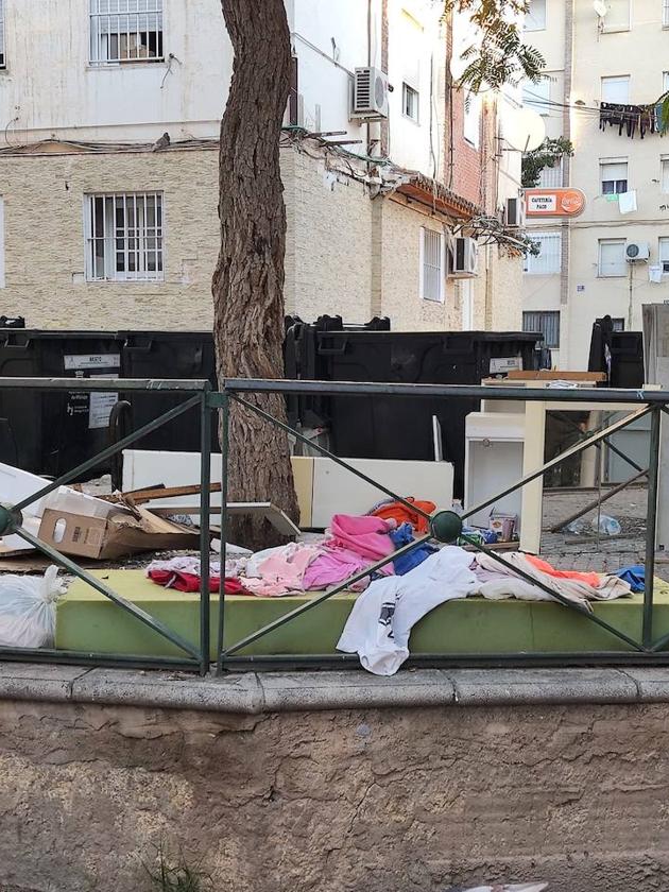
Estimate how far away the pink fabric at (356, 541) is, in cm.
425.4
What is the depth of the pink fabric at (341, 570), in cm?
400.0
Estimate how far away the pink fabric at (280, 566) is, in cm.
399.4
